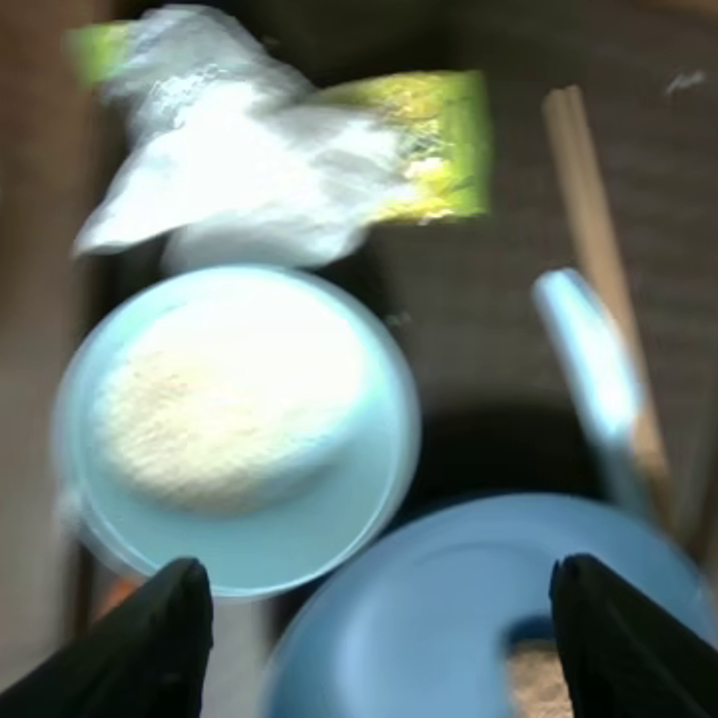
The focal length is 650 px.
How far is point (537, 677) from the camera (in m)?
0.295
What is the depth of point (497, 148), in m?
0.271
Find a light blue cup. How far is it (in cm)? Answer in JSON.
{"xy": [266, 549], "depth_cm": 25.0}
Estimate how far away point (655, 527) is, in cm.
31.4
